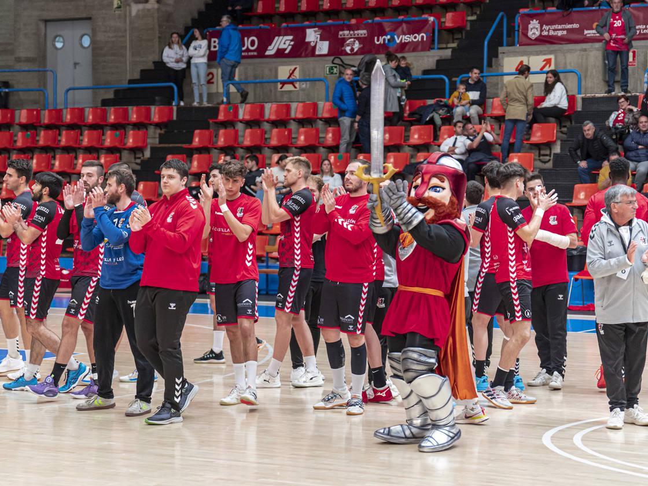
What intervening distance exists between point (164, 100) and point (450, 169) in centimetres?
1613

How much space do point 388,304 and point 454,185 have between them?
83.5 inches

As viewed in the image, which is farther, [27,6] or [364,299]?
[27,6]

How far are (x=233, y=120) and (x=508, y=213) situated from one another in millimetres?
13155

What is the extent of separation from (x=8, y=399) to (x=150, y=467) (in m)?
2.75

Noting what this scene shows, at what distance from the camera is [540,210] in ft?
22.7

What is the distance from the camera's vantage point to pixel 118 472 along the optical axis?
17.4ft

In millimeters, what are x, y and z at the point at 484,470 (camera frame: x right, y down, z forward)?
(955, 1354, 5401)

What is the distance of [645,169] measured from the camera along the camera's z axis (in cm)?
1433

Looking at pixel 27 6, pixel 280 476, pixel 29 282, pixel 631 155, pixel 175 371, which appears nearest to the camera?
pixel 280 476

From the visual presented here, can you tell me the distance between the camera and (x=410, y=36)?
19944 mm

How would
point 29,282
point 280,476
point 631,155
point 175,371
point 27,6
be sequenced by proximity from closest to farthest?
point 280,476
point 175,371
point 29,282
point 631,155
point 27,6

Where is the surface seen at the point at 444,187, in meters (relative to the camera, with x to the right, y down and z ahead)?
(0.78, -0.36, 5.88)

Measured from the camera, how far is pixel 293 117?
62.8 ft

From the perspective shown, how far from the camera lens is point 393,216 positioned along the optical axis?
578 cm

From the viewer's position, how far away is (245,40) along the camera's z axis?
2151cm

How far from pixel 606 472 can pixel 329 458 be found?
5.45 feet

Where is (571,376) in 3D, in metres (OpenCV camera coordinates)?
(2.39, 1.29, 8.76)

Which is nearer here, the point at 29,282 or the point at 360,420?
the point at 360,420

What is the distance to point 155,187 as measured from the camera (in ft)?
61.1

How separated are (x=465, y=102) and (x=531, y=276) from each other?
8940mm

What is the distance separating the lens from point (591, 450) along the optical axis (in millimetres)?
5870

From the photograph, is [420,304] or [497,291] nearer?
[420,304]
